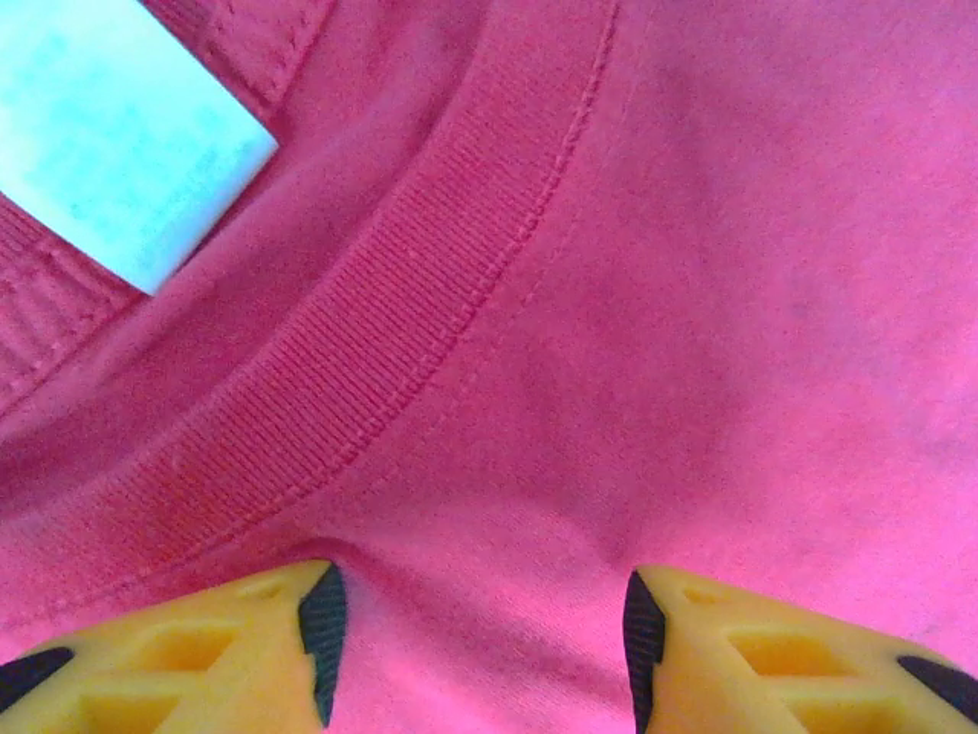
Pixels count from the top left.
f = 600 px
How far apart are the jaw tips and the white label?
Around 81 millimeters.

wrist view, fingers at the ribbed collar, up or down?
Up.

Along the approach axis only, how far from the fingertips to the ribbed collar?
Around 13 millimeters.

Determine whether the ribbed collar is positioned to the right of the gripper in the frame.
Nope.

